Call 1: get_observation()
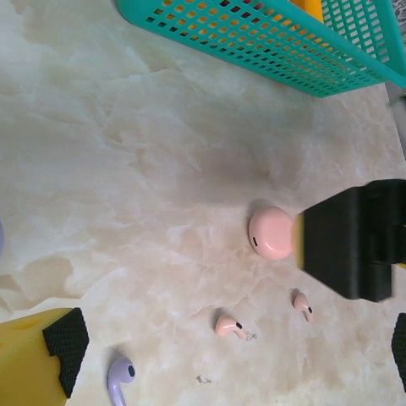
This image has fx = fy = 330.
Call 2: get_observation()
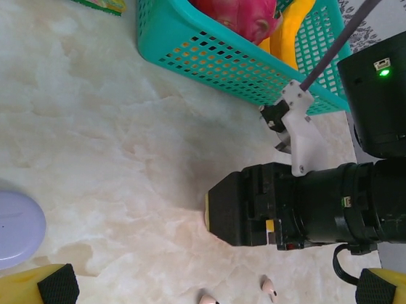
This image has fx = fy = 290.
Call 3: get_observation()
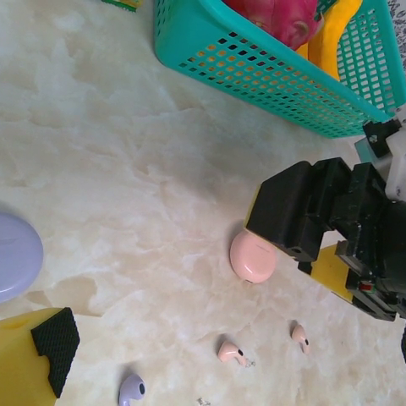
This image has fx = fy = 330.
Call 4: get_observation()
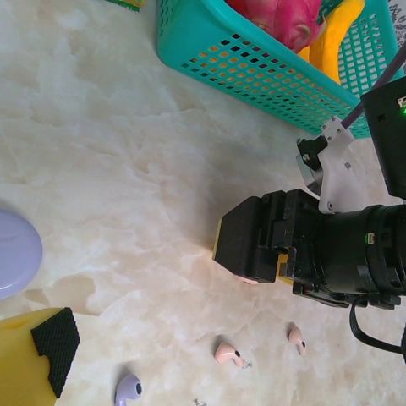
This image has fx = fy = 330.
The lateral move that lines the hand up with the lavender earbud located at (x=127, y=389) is 7.0 centimetres left.
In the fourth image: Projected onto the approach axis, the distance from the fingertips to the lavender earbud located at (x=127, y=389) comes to 6.6 centimetres.
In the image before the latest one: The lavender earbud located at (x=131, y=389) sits 20.7 centimetres from the camera.
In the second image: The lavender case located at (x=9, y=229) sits 17.3 centimetres from the camera.
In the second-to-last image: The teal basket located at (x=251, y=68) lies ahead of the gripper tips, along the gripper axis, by 24.2 centimetres.
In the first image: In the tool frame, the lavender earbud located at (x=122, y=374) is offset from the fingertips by 6.8 centimetres left, 9.9 centimetres down and 5.9 centimetres forward.
